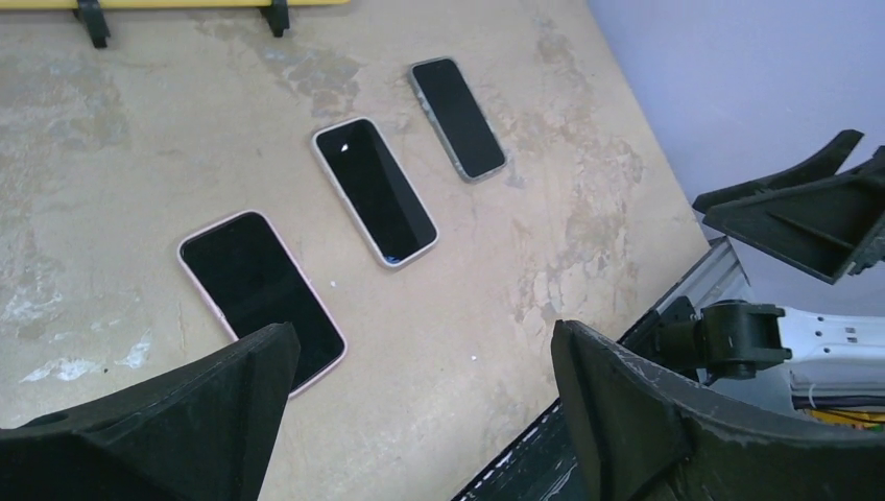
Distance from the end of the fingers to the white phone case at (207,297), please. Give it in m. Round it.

0.27

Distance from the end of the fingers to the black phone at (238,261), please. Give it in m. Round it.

0.27

